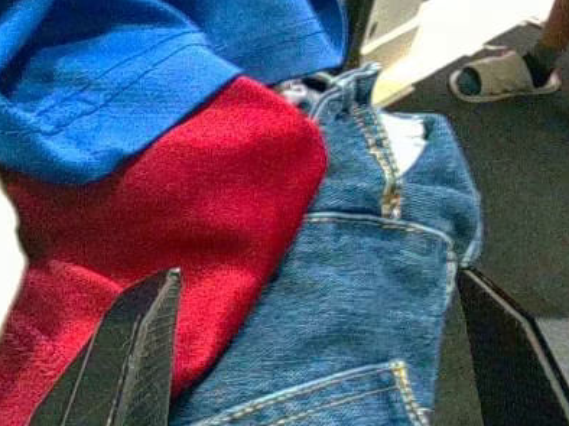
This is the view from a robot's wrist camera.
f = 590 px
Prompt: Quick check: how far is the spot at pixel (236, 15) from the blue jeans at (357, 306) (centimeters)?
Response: The distance is about 10 cm.

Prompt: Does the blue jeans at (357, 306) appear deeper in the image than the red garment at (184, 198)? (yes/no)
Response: Yes.

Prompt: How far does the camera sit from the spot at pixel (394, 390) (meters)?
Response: It's about 0.19 m away.

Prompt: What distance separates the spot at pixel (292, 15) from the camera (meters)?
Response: Roughly 0.20 m from the viewpoint.

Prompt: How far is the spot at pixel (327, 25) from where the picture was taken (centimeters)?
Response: Depth: 22 cm.

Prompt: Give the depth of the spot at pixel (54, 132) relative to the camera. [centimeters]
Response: 12 cm, roughly.

